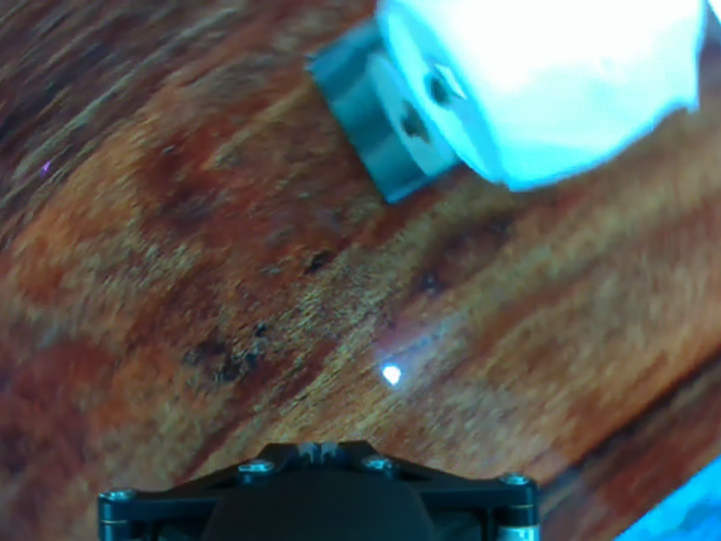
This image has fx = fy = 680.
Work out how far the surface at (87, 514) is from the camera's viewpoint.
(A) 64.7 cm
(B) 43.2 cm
B
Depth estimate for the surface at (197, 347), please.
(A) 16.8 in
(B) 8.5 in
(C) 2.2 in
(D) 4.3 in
A
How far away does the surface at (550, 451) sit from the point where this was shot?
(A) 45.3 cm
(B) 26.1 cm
A
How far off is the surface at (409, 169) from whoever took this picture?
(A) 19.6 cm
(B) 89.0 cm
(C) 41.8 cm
C
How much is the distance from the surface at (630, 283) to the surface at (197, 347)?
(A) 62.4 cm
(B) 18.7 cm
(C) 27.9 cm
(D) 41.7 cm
C
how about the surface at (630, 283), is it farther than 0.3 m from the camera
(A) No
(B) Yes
B
